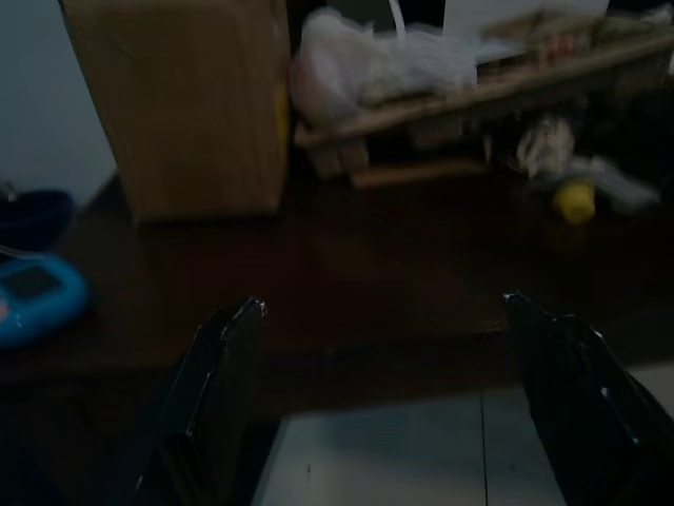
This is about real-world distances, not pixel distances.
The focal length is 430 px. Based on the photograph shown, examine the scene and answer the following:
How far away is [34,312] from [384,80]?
0.32 m

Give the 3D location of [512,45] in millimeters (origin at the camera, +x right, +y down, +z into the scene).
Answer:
(164, -197, 410)

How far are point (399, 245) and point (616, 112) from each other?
25.3 cm

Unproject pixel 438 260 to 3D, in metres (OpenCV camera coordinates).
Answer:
(0.072, 0.007, 0.317)

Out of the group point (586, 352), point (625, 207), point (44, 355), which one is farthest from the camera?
point (625, 207)

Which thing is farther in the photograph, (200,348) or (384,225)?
(384,225)

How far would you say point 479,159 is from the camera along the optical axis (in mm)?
439

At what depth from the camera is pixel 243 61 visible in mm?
308

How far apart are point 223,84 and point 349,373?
0.22 m

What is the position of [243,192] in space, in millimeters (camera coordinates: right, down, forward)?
(-82, -49, 361)

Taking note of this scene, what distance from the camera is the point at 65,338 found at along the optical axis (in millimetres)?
265

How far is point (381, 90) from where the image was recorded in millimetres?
384

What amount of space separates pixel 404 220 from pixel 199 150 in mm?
177

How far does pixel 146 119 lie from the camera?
0.33 meters

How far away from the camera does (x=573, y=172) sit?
0.40m

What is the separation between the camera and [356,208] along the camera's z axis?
1.269ft

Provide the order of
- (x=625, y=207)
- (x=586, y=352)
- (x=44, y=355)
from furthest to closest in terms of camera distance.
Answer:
(x=625, y=207)
(x=44, y=355)
(x=586, y=352)

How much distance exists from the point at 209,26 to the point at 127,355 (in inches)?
8.79

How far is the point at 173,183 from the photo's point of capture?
1.167 ft

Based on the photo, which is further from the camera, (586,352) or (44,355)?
(44,355)

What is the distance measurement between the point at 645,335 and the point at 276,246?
26.1cm

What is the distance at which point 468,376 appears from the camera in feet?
0.90
